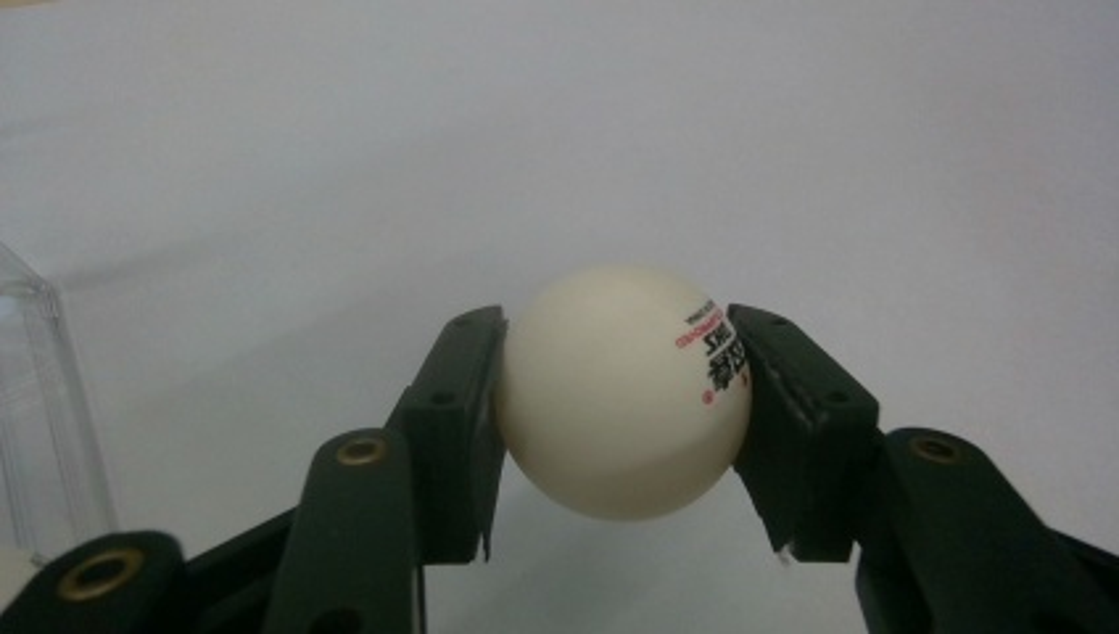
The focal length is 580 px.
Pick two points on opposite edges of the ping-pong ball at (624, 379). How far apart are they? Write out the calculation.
True span ≈ 3.3 cm
Edges: (624, 268), (624, 519)
Apparent span = 519 − 268 = 251 px
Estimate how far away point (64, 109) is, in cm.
18.8
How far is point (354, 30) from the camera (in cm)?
22.9
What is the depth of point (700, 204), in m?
0.219
